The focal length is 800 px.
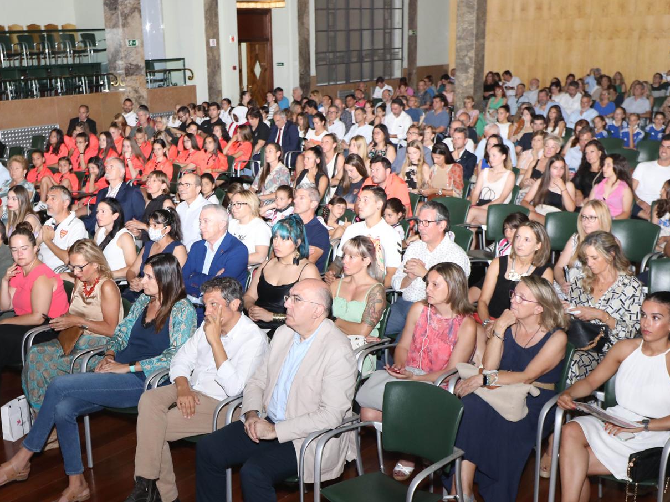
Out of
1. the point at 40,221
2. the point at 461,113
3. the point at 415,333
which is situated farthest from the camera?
the point at 461,113

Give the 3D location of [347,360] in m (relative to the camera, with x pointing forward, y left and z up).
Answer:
(3.36, -0.05, -0.46)

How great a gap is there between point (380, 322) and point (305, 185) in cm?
212

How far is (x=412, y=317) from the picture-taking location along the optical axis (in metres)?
4.03

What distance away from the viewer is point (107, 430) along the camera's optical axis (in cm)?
454

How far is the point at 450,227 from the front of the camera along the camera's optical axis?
20.4 ft

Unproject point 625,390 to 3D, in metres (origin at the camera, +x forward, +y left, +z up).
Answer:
(3.55, -1.25, -0.61)

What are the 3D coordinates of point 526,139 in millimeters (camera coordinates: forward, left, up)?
(9935, -2305, 1343)

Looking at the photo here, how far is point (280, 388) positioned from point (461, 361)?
3.02 ft

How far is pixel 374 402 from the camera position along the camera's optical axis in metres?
3.81

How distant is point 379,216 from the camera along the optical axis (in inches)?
209

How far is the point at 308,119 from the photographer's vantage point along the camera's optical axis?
11380 mm

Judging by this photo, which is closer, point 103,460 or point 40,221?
point 103,460

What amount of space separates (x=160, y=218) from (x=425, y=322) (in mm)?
1947

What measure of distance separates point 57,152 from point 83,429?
598 cm

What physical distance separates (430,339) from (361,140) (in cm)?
428

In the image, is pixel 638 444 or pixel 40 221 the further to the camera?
pixel 40 221

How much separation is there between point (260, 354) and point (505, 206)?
319 centimetres

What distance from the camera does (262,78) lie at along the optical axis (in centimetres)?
1848

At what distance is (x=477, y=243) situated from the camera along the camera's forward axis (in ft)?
23.4

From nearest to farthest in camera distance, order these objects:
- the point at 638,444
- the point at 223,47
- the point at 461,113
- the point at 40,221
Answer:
the point at 638,444 < the point at 40,221 < the point at 461,113 < the point at 223,47

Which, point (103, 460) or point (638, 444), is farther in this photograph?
point (103, 460)

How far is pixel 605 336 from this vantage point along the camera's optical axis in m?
4.21
